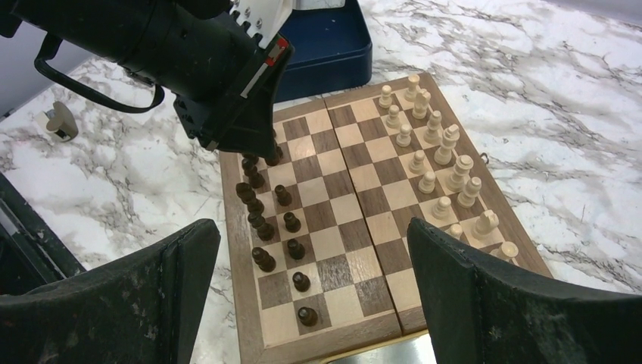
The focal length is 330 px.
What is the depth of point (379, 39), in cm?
50.9
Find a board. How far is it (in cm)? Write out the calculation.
Location: (346, 177)
Edges: (230, 253), (494, 181)
Size in pixels = √((494 - 230)² + (253 - 181)²) = 274 px
Physical size ≈ 28.6 cm
Distance = focal length × physical size / size in pixels = 330 × 28.6 / 274 = 34.4 cm
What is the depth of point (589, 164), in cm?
36.8
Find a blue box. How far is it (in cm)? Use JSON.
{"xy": [326, 33], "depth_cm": 52.7}
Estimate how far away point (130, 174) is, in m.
0.436
